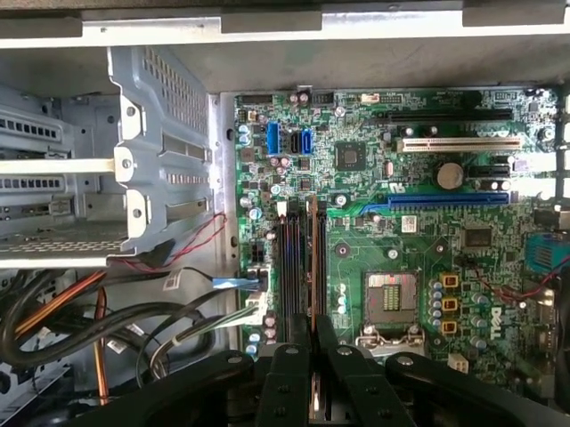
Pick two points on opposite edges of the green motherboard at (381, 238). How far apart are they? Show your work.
True span ≈ 22.5 cm
Edges: (239, 238), (526, 238)
Span in the image = 526 - 239 = 287 px
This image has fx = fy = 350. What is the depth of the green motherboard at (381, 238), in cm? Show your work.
Depth = focal length × true span / span in the image = 350 × 22.5 / 287 = 27.4 cm
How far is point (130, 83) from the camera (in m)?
0.132
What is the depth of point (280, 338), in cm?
27.4
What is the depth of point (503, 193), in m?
0.266
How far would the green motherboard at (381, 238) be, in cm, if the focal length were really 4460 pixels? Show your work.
Depth = focal length × true span / span in the image = 4460 × 22.5 / 287 = 349.7 cm
